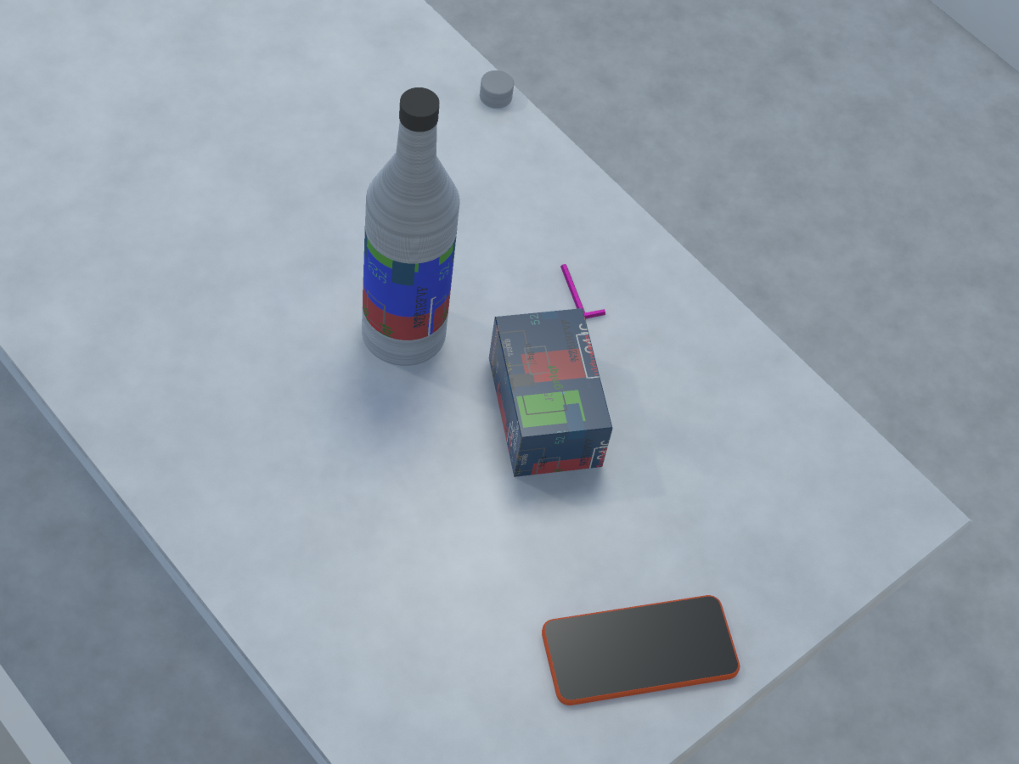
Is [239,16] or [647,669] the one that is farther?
[239,16]

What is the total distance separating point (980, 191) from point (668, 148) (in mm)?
504

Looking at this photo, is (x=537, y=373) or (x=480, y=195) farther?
(x=480, y=195)

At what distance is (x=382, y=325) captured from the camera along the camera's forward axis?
4.838 ft

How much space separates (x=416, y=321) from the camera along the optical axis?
4.798 ft

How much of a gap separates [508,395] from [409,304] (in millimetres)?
113

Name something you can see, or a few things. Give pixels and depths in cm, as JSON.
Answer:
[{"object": "cylinder", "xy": [496, 89], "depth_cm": 168.1}, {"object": "phone", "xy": [639, 649], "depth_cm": 137.7}]

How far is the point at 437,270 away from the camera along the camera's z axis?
1414 mm

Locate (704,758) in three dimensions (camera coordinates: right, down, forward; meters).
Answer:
(0.247, 0.476, 2.162)

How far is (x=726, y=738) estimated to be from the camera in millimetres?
2180

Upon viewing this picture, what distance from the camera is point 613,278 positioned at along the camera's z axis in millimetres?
1593

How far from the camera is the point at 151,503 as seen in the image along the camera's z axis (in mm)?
1419

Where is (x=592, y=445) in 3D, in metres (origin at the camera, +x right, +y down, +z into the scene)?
(0.070, 0.053, 1.443)

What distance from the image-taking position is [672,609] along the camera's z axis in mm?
1400

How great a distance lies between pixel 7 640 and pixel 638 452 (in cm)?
104.2

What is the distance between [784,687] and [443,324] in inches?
37.32

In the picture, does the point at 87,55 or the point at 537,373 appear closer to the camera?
the point at 537,373

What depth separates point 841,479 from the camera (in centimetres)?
149.4
